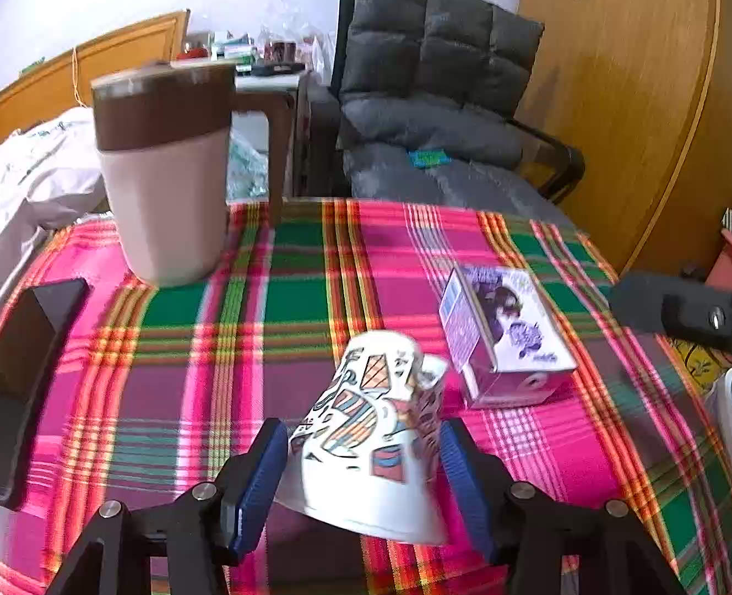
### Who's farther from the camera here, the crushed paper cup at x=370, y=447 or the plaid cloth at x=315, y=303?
the plaid cloth

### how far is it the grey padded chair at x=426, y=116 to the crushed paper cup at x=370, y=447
67.3 cm

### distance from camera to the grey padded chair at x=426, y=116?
61.3 cm

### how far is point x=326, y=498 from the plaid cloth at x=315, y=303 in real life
12.2 cm

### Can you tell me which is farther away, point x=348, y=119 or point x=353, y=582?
point x=348, y=119

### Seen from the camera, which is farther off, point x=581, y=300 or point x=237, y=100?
point x=581, y=300

